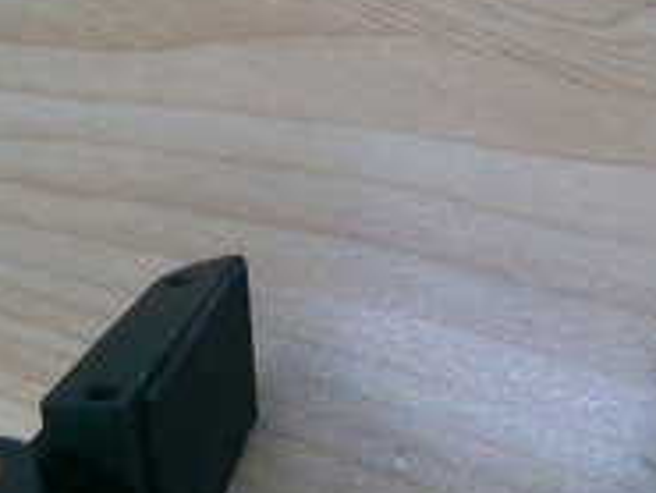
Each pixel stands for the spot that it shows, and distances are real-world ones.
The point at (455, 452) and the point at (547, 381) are 1.6 cm apart.
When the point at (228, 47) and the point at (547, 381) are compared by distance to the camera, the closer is the point at (547, 381).
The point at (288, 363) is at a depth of 10.9 cm.
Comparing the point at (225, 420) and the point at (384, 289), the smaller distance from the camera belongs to the point at (225, 420).
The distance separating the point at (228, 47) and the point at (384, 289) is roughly 5.6 cm.
